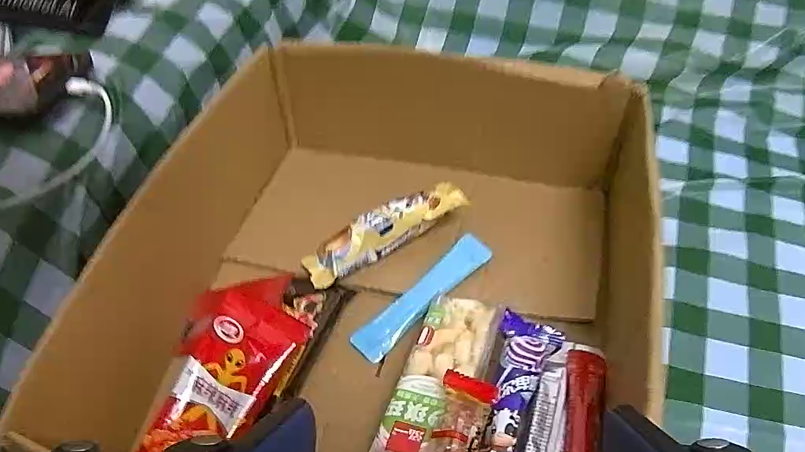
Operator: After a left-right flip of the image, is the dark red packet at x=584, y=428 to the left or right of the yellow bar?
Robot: left
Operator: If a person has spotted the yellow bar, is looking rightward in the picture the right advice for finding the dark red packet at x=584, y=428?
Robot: yes
